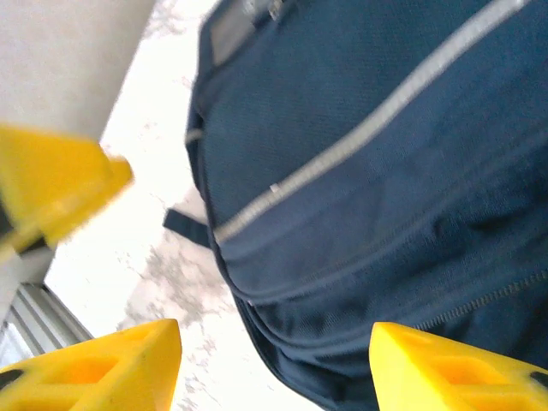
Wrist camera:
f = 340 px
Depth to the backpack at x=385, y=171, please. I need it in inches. Around 6.1 in.
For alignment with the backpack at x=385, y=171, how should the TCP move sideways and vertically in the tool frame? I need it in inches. Right by 2.0 in; up by 0.9 in.
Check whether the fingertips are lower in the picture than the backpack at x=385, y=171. Yes.
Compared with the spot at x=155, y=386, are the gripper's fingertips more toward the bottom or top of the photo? Top.
